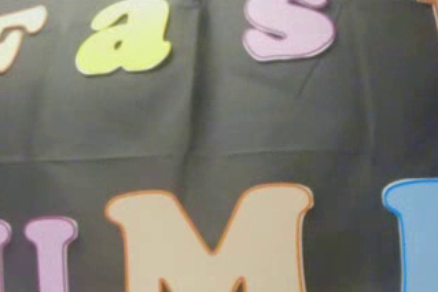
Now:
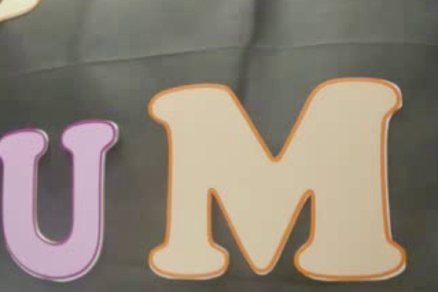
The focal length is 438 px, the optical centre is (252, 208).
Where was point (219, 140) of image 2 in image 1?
[166, 239]
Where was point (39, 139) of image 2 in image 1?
[2, 229]
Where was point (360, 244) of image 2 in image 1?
out of view
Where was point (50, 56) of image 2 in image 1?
[6, 150]
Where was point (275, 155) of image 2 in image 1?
[212, 250]
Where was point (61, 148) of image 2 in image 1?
[24, 239]
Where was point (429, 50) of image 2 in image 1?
[335, 154]
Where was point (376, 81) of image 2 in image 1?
[293, 185]
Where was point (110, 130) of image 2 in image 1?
[70, 227]
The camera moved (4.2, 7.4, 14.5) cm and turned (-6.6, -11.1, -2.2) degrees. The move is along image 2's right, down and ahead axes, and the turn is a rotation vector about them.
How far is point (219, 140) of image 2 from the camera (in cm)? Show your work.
Match in image 1: (166, 239)
Lens distortion: too large to triangulate
Estimated depth ≈ 62.9 cm
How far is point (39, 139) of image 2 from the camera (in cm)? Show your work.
Match in image 1: (2, 229)
Lens distortion: too large to triangulate
Estimated depth ≈ 72.7 cm
